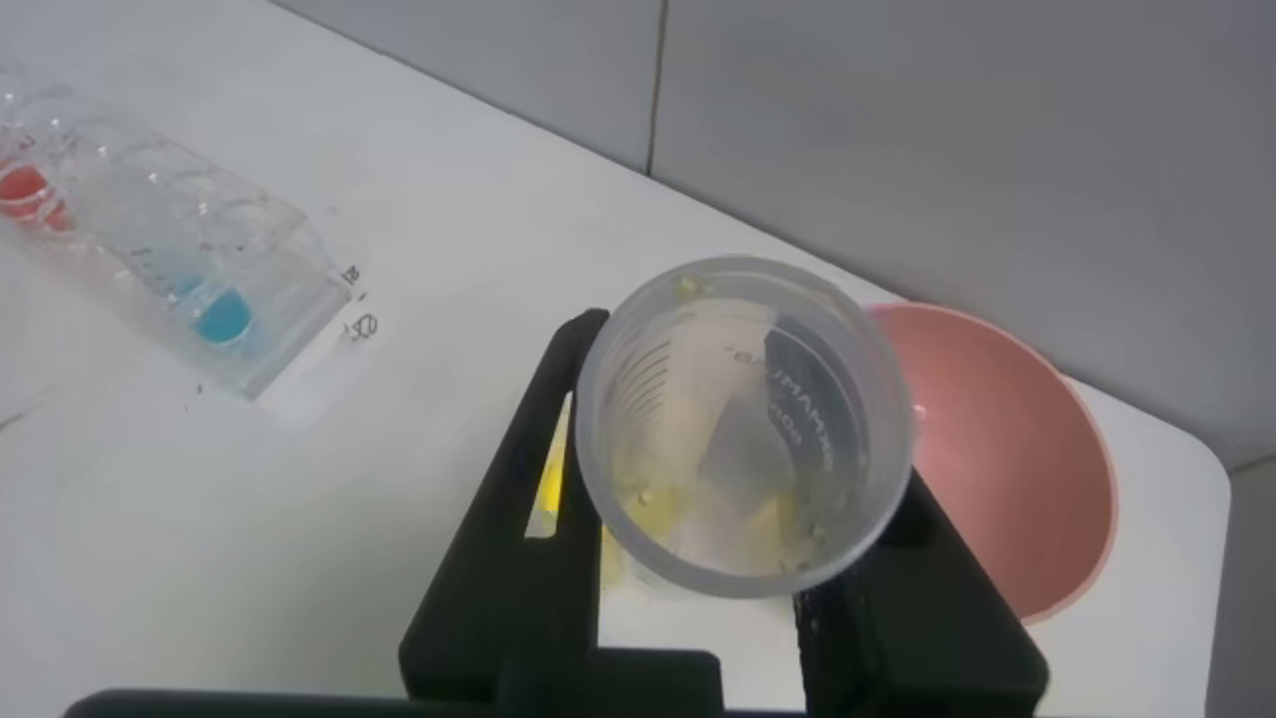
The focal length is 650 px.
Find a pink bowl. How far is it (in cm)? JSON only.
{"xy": [1011, 461], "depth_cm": 31.8}
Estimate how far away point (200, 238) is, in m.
0.31
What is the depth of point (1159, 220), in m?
0.29
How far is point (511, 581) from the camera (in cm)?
7.3
